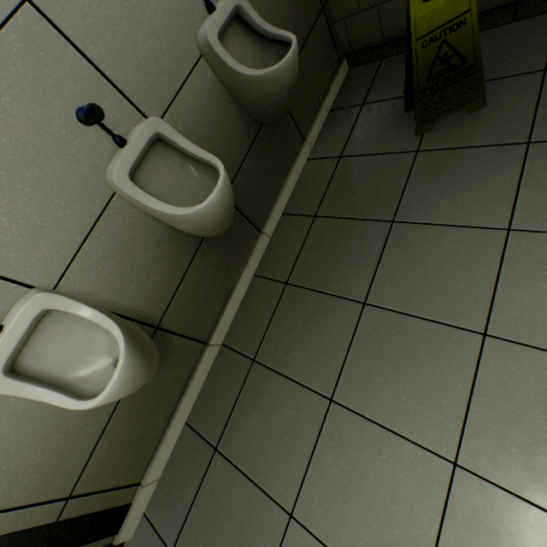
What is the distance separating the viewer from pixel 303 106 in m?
2.00

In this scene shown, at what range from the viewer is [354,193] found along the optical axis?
68.9 inches

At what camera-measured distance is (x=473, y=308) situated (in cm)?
117

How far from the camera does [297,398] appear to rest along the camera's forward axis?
1379 mm

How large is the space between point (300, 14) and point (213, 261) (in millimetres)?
1720

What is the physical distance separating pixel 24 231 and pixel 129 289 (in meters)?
0.43

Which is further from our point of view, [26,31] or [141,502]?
[141,502]

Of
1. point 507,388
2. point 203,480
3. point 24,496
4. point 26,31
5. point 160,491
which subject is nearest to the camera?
point 26,31

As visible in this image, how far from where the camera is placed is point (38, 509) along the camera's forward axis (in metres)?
1.14

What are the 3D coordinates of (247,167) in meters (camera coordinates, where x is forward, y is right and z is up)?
(1.69, -0.16, 0.66)

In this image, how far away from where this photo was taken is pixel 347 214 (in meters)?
1.71

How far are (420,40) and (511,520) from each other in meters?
1.99

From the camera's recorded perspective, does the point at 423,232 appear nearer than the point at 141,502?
Yes

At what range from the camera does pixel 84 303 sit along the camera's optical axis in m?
1.02

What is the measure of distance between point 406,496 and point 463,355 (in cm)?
58

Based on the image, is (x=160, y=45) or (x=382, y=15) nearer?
(x=160, y=45)

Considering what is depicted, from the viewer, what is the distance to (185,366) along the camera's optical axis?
160cm

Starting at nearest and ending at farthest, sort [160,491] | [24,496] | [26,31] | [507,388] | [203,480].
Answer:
1. [26,31]
2. [507,388]
3. [24,496]
4. [203,480]
5. [160,491]

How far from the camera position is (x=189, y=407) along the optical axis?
5.44 ft

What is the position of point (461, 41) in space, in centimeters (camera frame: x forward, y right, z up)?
(133, 92, 113)

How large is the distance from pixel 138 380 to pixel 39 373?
0.36 meters

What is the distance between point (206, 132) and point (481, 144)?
57.6 inches

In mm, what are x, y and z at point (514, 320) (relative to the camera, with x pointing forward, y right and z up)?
(1084, 957, -188)
